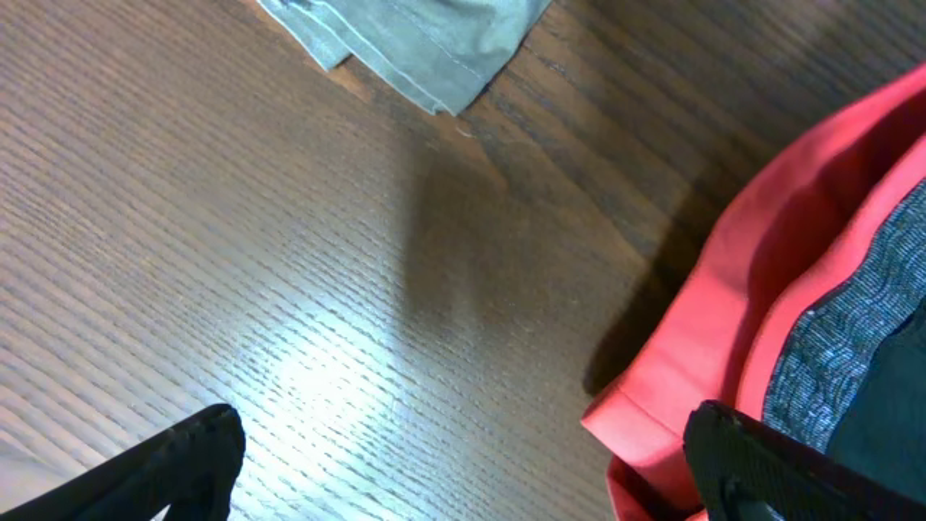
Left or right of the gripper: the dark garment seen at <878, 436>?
right
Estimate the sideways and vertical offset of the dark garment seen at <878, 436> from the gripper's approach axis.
right: 5.9 inches, then down: 2.3 inches
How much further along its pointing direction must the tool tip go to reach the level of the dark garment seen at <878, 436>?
2.1 inches
